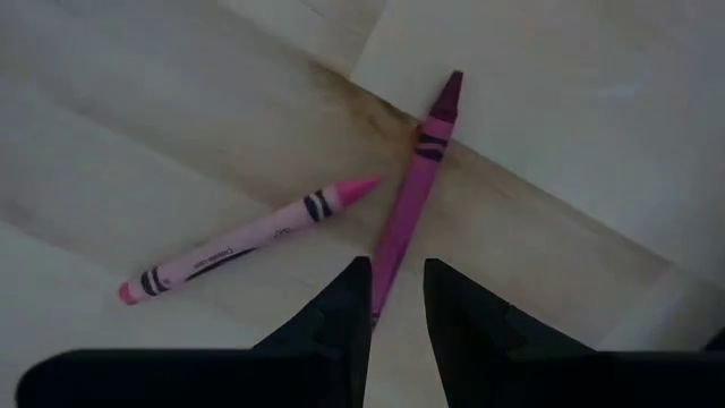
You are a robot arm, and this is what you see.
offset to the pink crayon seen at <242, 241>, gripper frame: 0.049 m left; 0.004 m up; 0.009 m forward
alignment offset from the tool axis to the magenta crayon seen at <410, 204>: 0.003 m right; 0.016 m up
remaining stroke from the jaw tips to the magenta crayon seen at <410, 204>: 0.011 m
